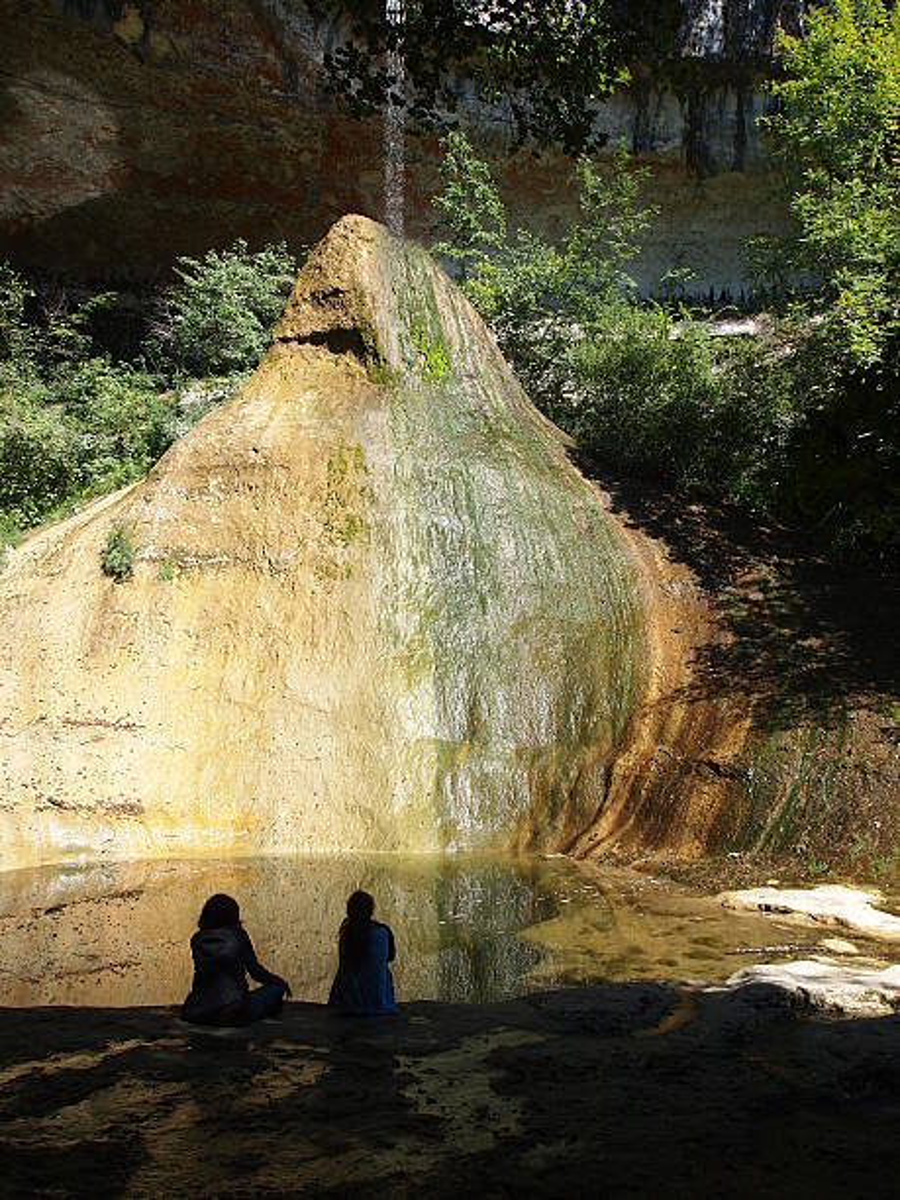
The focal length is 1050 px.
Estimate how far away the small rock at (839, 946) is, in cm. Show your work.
Opposite edges: (820, 941), (858, 953)
Actual span: about 25.4 cm
Span in the image = sqrt((858 - 820)^2 + (953 - 941)^2) = 40 px
Distance = focal length * actual span / span in the image = 1050 * 25.4 / 40 = 666.8 cm
